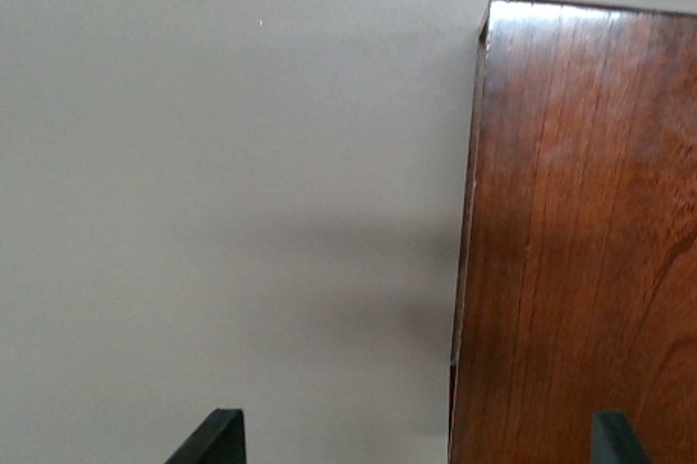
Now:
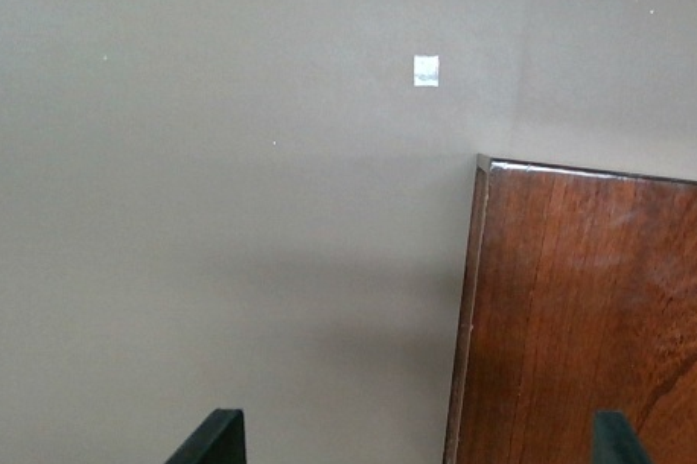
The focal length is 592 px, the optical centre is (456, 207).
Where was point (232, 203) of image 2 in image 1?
[220, 89]
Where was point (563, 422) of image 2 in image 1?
[575, 284]
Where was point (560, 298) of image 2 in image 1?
[570, 150]
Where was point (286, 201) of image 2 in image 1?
[277, 86]
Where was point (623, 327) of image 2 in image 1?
[638, 181]
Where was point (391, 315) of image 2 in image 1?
[393, 204]
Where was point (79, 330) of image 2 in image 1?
[73, 229]
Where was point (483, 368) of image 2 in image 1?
[488, 229]
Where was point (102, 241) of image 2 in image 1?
[87, 134]
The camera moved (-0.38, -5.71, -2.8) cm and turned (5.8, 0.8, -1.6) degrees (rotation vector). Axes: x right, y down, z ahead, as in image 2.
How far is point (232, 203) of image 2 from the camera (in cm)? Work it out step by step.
In image 1: (220, 89)
Lens distortion: small
Corrected for the turn = (220, 89) rotated by (-5.8, -0.8, 1.6) degrees = (217, 143)
Disparity in y = 143 − 203 = -60 px
Pixels from centre = 143 − 207 = -64 px
Depth = (focal length × move down − pixels from centre × move ahead) ÷ disparity = (592 × (-5.71) − (-64) × (-2.8)) ÷ (-60) = (-3380.32 − 179.2) ÷ (-60) = -3559.52 ÷ (-60) = 59.3 cm
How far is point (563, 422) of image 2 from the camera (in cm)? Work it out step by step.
In image 1: (575, 284)
Lens distortion: small
Corrected for the turn = (575, 284) rotated by (-5.8, -0.8, 1.6) degrees = (566, 349)
Disparity in y = 349 − 422 = -73 px
Pixels from centre = 349 − 207 = 142 px
Depth = (focal length × move down − pixels from centre × move ahead) ÷ disparity = (592 × (-5.71) − 142 × (-2.8)) ÷ (-73) = (-3380.32 − (-397.6)) ÷ (-73) = -2982.72 ÷ (-73) = 40.9 cm
